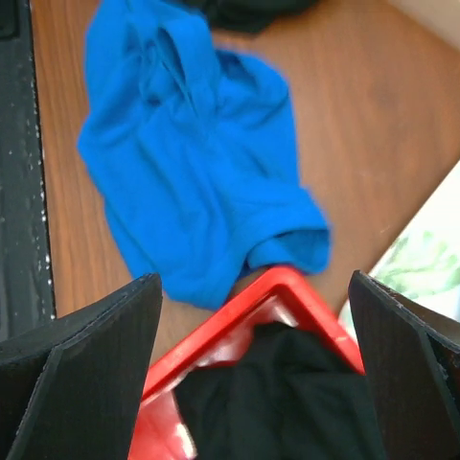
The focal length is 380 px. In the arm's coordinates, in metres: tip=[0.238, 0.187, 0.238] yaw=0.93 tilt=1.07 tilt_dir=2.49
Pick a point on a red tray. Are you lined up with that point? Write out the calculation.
Red tray: at (293, 294)
Where the gripper would land if it went straight down: (252, 295)
Error right in the picture ≈ 0.032 m
Error up in the picture ≈ 0.000 m
Picture right, in the arm's axes = (cos(yaw), sin(yaw)) = (cos(0.93), sin(0.93)) = (0.598, 0.802)
Picture up, in the arm's axes = (-sin(yaw), cos(yaw)) = (-0.802, 0.598)
Move = error right * picture right + error up * picture up = 0.032 * (0.598, 0.802) + 0.000 * (-0.802, 0.598) = (0.019, 0.026) m
Goal = tip + move = (0.238, 0.187) + (0.019, 0.026) = (0.257, 0.213) m
Distance to move = sqrt(0.019^2 + 0.026^2) = 0.032 m
Lined up (within 0.02 m)? 0.032 >= 0.02, so no
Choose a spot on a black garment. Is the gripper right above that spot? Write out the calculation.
Black garment: at (289, 402)
Where the gripper would land if it went straight down: (252, 295)
Error right in the picture ≈ 0.031 m
Error up in the picture ≈ -0.084 m
Picture right, in the arm's axes = (cos(yaw), sin(yaw)) = (cos(0.93), sin(0.93)) = (0.598, 0.802)
Picture up, in the arm's axes = (-sin(yaw), cos(yaw)) = (-0.802, 0.598)
Move = error right * picture right + error up * picture up = 0.031 * (0.598, 0.802) + (-0.084) * (-0.802, 0.598) = (0.086, -0.025) m
Goal = tip + move = (0.238, 0.187) + (0.086, -0.025) = (0.324, 0.162) m
Distance to move = sqrt(0.086^2 + (-0.025)^2) = 0.090 m
Lined up (within 0.02 m)? 0.090 >= 0.02, so no
